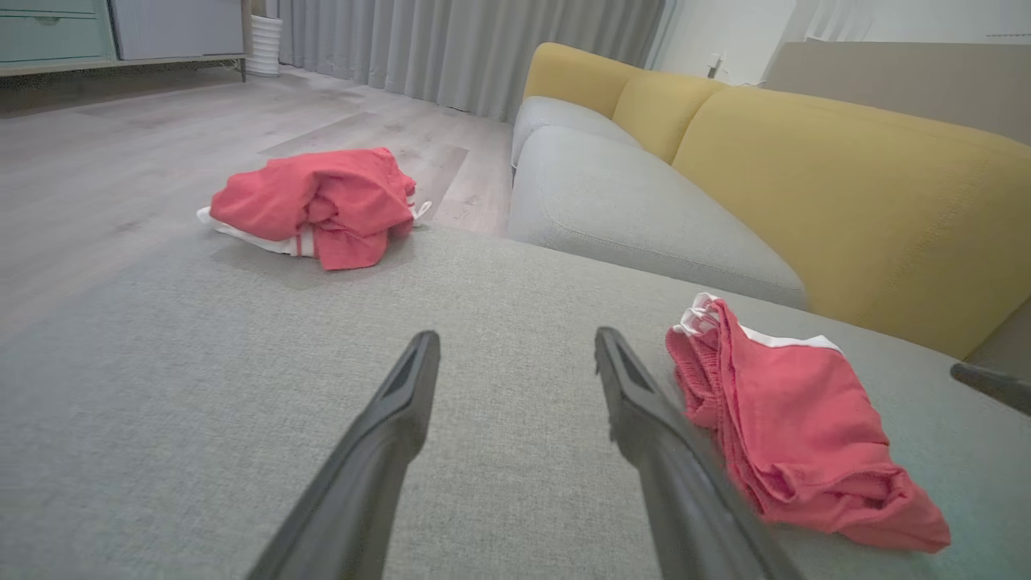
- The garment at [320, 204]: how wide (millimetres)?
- Approximately 79 millimetres
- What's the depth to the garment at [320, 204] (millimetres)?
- Approximately 307 millimetres
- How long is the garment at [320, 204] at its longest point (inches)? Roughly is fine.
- Approximately 7 inches
